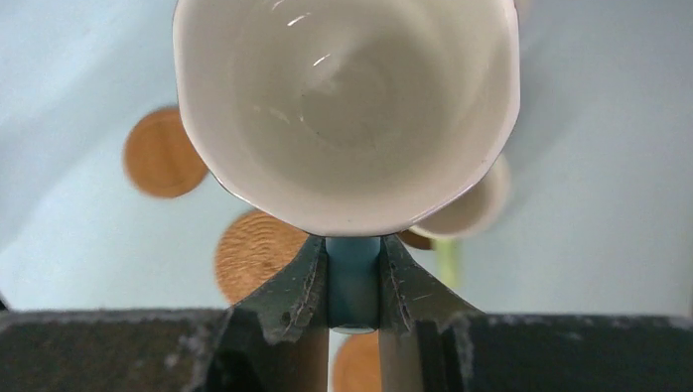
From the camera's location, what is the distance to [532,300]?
377 mm

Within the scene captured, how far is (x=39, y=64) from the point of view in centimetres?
45.7

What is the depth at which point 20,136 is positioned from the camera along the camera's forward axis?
448mm

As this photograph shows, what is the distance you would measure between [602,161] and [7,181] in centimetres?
58.8

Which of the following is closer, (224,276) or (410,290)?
(410,290)

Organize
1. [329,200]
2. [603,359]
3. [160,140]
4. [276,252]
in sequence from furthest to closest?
[160,140] → [276,252] → [329,200] → [603,359]

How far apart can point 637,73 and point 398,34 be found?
384mm

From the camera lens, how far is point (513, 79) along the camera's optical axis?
0.324 feet

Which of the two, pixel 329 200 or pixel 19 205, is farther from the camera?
pixel 19 205

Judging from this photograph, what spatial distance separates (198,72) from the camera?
105 mm

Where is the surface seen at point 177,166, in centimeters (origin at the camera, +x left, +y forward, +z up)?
(16.6, 42.1, 2.9)

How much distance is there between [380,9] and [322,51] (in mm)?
22

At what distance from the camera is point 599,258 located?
376 millimetres

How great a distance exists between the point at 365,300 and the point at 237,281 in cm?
30.9

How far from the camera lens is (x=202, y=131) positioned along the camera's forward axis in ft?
0.340

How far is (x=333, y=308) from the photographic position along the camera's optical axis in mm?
115

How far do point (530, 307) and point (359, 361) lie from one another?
15.9cm

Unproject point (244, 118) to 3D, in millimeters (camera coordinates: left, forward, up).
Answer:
(28, 117, 21)

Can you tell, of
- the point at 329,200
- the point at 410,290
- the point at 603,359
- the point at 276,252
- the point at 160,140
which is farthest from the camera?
the point at 160,140

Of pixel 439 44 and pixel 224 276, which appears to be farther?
pixel 224 276

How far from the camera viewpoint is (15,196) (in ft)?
1.441

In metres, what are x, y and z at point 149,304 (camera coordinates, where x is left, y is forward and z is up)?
(0.187, 0.411, -0.103)

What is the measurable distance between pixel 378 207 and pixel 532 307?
1.067 feet
